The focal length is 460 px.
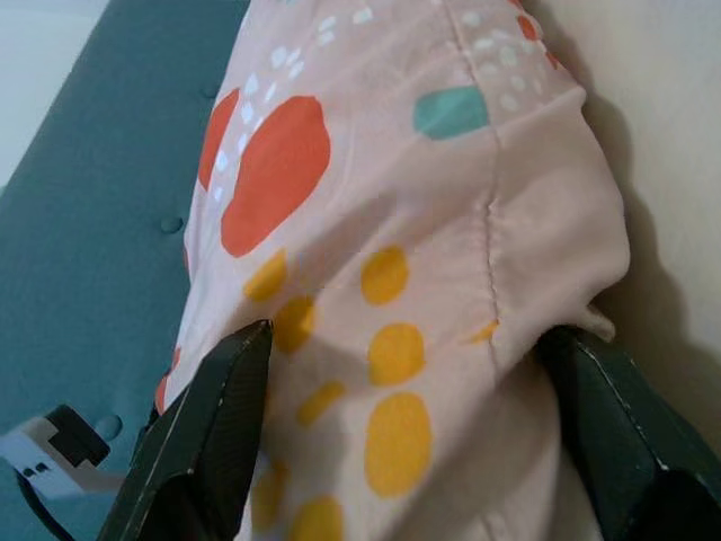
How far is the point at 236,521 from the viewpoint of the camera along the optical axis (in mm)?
84

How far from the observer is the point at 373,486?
0.083 m

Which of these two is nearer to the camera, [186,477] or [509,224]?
[186,477]

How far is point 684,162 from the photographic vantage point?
100 millimetres

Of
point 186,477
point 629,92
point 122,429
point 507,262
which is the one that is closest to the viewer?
point 186,477

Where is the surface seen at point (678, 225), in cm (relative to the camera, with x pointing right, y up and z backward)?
(7.0, 0.8, -9.9)

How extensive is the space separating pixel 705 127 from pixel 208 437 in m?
0.115

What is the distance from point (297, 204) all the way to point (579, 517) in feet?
0.295

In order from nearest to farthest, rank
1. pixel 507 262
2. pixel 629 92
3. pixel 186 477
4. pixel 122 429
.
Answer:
pixel 186 477
pixel 507 262
pixel 629 92
pixel 122 429

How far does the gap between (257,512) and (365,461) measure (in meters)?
0.028

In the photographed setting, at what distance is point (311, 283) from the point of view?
108 mm

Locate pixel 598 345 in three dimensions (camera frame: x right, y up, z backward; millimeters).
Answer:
(45, -15, -86)

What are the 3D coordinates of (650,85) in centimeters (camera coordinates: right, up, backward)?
(7.2, 4.5, -11.3)

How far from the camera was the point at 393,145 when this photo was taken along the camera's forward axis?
105mm

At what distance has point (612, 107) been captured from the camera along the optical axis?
0.126 meters

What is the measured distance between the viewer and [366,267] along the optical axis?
0.102 m

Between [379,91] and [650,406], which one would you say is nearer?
[650,406]

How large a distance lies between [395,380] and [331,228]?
0.123ft

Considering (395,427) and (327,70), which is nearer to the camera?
(395,427)

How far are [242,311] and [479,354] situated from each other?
59mm

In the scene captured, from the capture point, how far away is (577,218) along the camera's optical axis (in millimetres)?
94

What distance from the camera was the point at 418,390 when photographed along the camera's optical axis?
0.086 m

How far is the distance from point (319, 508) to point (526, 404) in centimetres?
4.5
